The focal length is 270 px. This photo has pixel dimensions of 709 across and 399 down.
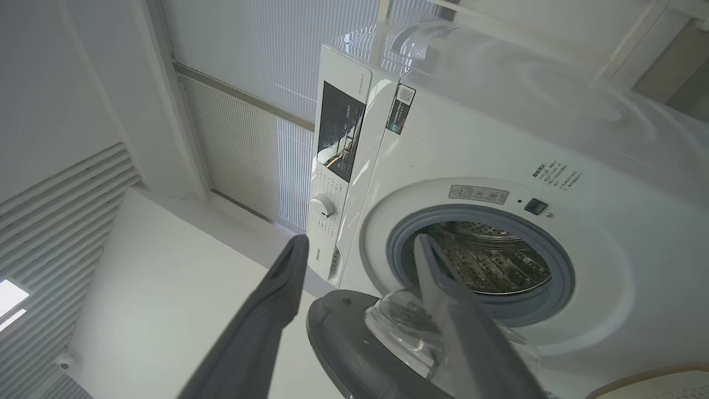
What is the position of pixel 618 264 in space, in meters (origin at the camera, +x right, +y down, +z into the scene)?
(0.375, 0.093, 0.368)

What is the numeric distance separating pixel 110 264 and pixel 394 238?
5.322ft

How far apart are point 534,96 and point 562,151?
119 millimetres

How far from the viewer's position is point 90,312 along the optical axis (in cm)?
135.7

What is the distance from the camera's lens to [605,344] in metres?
0.455

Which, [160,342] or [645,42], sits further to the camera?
[160,342]

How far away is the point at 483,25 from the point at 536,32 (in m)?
0.181

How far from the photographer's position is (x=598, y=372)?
507 mm

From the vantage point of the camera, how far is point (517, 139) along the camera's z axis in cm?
31.7

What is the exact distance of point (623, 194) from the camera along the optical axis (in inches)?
11.82

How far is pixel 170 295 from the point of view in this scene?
1.388 metres

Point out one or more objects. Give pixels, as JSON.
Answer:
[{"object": "open drum", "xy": [482, 260]}]

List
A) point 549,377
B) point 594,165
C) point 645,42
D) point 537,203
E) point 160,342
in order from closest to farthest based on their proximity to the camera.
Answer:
point 594,165, point 537,203, point 549,377, point 645,42, point 160,342

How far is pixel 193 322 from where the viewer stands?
1348 millimetres

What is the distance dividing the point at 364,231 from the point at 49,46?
59.35 inches

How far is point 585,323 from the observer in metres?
0.465

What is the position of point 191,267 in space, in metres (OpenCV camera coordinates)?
(-0.826, 0.361, 1.413)

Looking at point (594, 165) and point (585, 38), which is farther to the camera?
point (585, 38)
